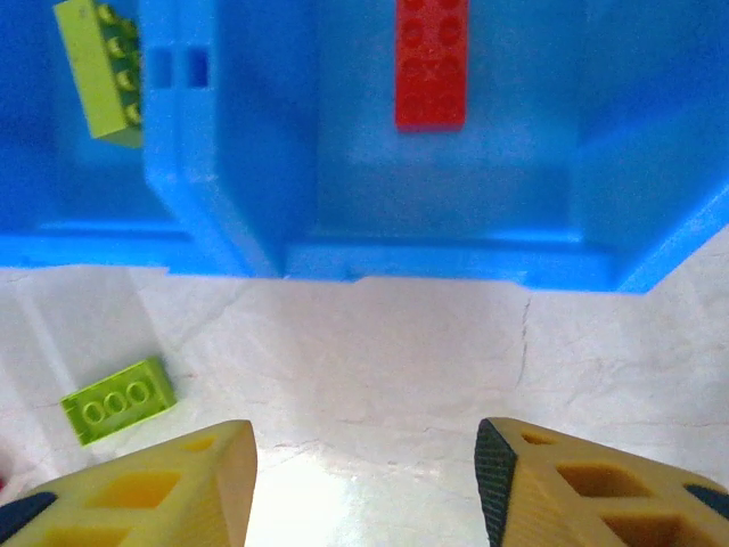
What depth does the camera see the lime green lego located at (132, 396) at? 10.0in
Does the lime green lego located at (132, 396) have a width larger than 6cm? no
